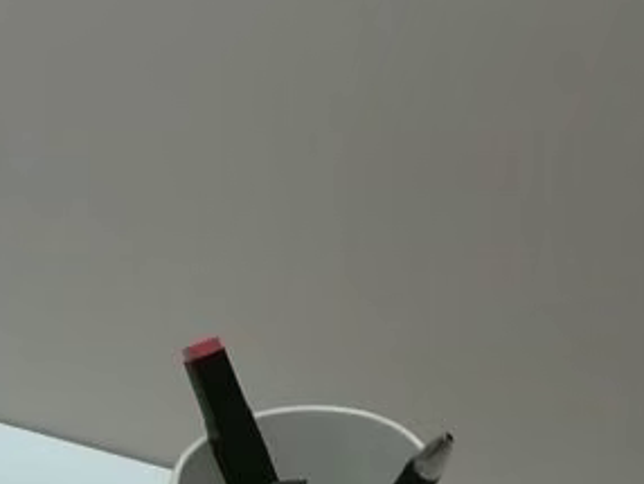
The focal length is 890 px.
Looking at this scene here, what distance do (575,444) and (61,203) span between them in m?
0.287

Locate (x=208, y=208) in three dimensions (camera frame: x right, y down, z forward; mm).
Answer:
(-53, -16, 443)

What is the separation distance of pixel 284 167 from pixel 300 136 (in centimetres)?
1.8

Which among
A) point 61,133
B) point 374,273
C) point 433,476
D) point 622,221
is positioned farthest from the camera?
point 61,133

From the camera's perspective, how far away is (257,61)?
40.3cm

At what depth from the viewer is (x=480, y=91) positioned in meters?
0.356

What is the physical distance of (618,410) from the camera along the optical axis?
0.374 m

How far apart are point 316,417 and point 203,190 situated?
148 mm

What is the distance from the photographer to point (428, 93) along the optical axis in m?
0.368

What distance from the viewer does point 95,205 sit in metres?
0.476

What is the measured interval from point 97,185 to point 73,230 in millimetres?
33

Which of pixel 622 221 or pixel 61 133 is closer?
pixel 622 221

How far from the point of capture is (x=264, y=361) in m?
0.459

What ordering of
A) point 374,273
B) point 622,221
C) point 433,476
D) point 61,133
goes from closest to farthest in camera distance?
1. point 433,476
2. point 622,221
3. point 374,273
4. point 61,133

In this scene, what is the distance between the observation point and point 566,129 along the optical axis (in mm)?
343

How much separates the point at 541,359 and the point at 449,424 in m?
0.062

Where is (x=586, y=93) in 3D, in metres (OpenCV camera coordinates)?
(0.103, -0.058, 0.335)

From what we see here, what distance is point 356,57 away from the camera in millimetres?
379

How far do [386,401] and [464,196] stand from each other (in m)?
0.117

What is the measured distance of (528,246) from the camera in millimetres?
369

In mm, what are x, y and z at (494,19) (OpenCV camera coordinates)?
(68, -88, 343)

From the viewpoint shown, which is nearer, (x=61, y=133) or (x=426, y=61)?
(x=426, y=61)

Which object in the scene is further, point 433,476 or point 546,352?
point 546,352
